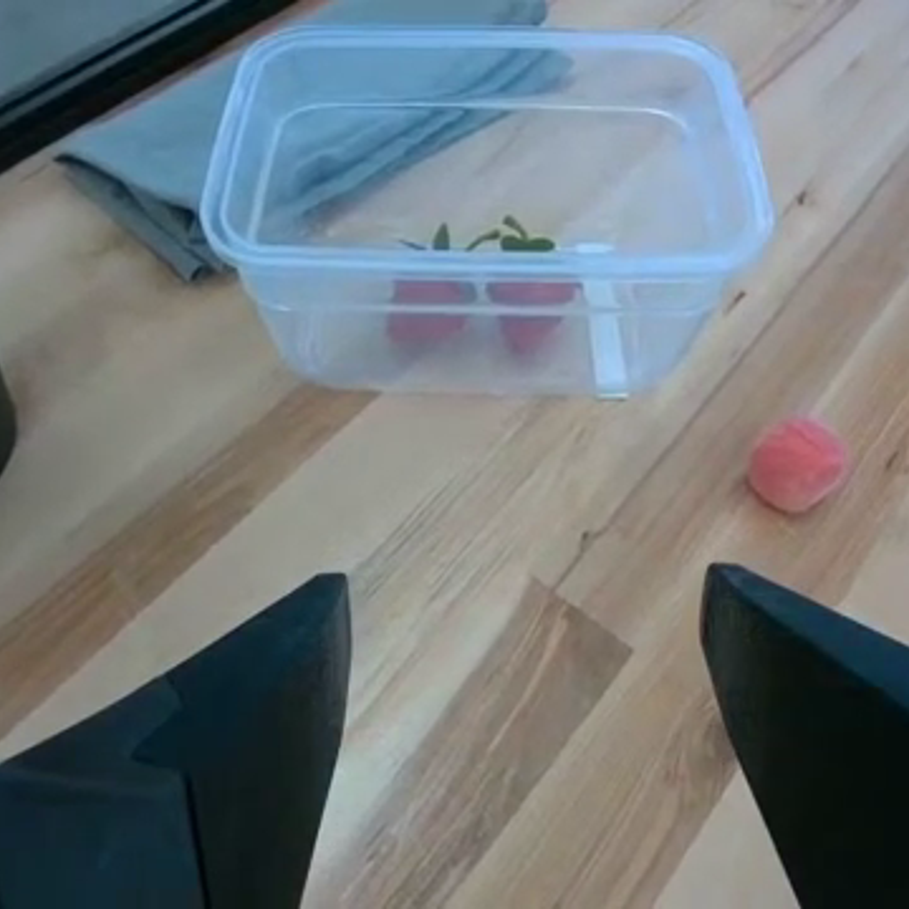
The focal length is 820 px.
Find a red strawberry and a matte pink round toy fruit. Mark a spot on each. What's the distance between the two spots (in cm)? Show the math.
Red strawberry: pixel (415, 329), depth ≈ 26.9 cm
Matte pink round toy fruit: pixel (801, 455), depth ≈ 27.7 cm
Offset across the image ≈ 13.7 cm
Depth offset = 27.7 − 26.9 = 0.8 cm
Distance = √(offset across the image² + depth offset²) = √(13.7² + 0.8²) = 13.7 cm
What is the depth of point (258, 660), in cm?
7.7
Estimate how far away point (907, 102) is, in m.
0.417
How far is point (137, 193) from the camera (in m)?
0.348
